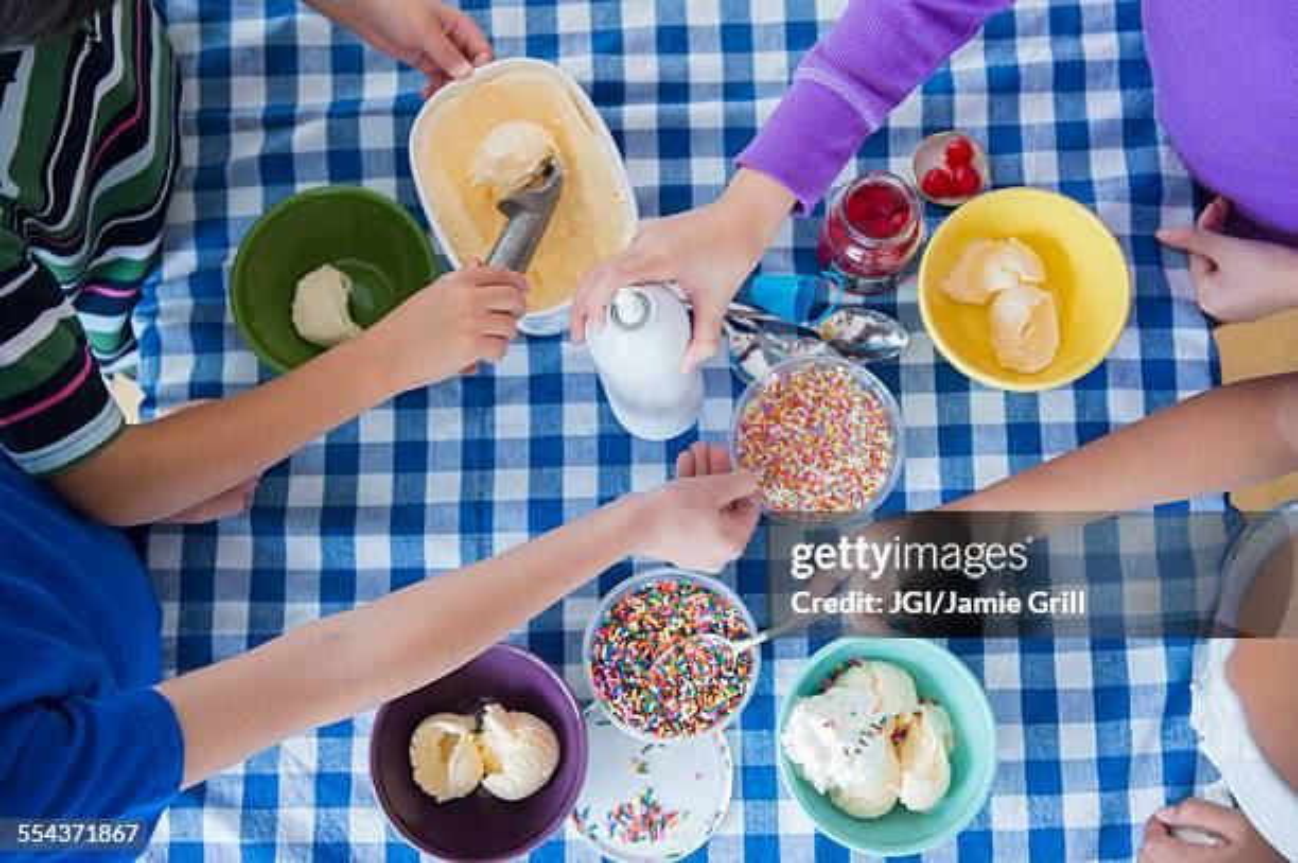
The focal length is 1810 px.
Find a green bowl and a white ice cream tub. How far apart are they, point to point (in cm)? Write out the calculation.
Green bowl: at (314, 244), depth: about 126.1 cm
White ice cream tub: at (590, 117), depth: about 123.2 cm
Gap across the image: about 21.0 cm
Depth gap = 126.1 - 123.2 = 2.9 cm
Straight-line distance = sqrt(gap across the image^2 + depth gap^2) = sqrt(21.0^2 + 2.9^2) = 21.2 cm
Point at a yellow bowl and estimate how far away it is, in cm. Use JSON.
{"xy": [1065, 276], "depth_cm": 123.1}
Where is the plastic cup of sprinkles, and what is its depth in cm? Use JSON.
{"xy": [819, 439], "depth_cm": 123.2}
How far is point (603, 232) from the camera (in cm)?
123.2
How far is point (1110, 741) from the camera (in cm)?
123.3
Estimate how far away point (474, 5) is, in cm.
130.4
